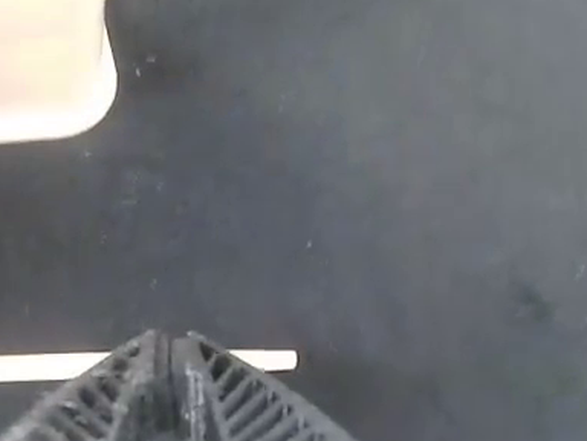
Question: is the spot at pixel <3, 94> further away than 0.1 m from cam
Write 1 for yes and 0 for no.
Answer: 1

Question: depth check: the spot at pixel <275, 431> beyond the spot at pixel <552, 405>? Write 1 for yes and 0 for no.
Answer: 0

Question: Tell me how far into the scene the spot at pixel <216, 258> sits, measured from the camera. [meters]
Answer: 0.177 m

